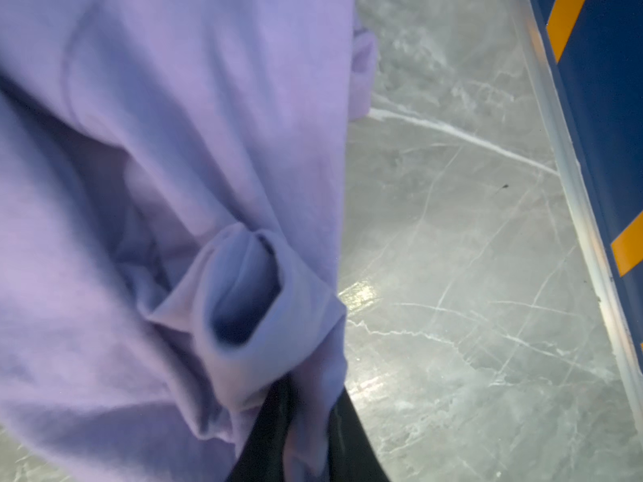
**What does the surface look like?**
It is a shiny grey surface with white, marble-like veins.

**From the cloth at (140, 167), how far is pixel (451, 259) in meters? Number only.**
0.161

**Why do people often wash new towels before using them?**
Washing removes leftover dye and finishing chemicals, and it helps the towels absorb water better.

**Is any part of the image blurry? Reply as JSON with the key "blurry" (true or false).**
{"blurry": true}

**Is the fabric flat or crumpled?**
The fabric is crumpled, with folds and a raised, bunched-up part.

